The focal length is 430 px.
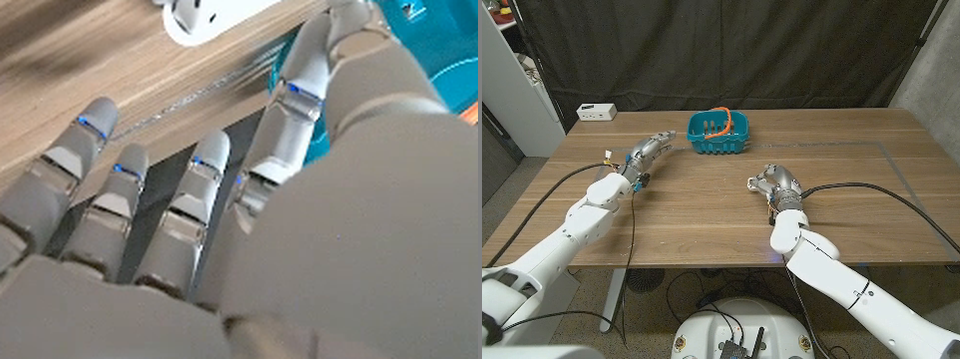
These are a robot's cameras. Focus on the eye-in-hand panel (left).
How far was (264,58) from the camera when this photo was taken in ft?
1.238

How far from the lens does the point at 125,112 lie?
0.316 meters

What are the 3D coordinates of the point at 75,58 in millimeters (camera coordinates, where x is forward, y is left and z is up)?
(197, 78, 53)

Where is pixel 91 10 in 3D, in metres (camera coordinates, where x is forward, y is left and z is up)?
(0.165, 0.059, 0.062)

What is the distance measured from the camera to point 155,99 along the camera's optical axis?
12.68 inches

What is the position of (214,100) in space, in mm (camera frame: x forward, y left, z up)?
(435, 27, 72)

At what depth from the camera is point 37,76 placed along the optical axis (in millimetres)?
191

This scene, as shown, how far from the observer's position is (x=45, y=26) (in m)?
0.158

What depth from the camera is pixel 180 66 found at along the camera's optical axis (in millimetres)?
285

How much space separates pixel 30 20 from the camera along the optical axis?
5.89 inches

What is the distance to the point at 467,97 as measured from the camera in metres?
0.308

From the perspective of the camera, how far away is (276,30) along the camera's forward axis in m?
0.318
